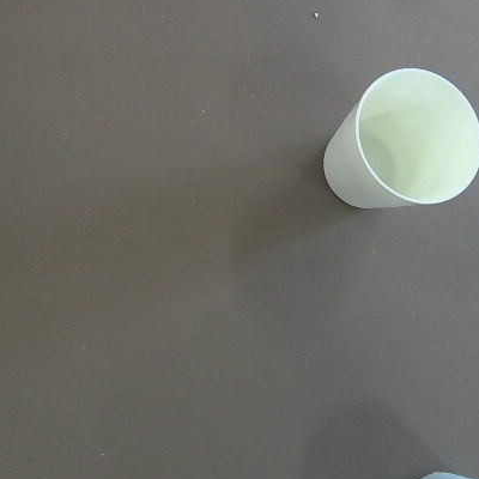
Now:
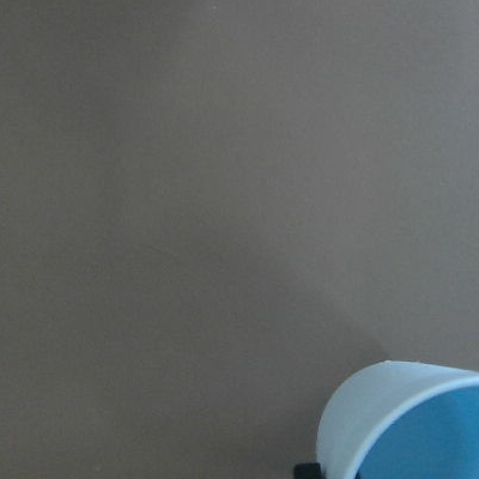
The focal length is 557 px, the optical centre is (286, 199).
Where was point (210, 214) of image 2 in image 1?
[372, 379]
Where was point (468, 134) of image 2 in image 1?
out of view
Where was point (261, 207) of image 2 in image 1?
[400, 374]
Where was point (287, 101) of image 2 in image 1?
[415, 307]
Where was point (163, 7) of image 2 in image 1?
[347, 252]
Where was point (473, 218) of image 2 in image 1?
out of view
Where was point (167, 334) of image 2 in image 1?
[349, 454]
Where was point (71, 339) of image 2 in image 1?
[297, 457]
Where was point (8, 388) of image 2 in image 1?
out of view
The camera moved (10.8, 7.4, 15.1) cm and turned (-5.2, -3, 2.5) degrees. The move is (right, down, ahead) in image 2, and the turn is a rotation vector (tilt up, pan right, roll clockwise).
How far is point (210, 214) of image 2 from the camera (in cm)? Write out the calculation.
In image 1: (372, 379)
Lens distortion: small
Corrected for the turn = (372, 379) rotated by (5.2, 3, -2.5) degrees = (406, 322)
Shift in x = 406 - 210 = 196 px
Pixels from centre = 406 - 286 = 120 px
Depth = (focal length * move right - pixels from centre * move ahead) / shift = (557 * 10.8 - 120 * 15.1) / 196 = (6015.6 - 1812) / 196 = 4203.6 / 196 = 21.4 cm
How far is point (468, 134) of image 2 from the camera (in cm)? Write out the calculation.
In image 1: out of view, so can't triangulate
Depth ~ 24.1 cm
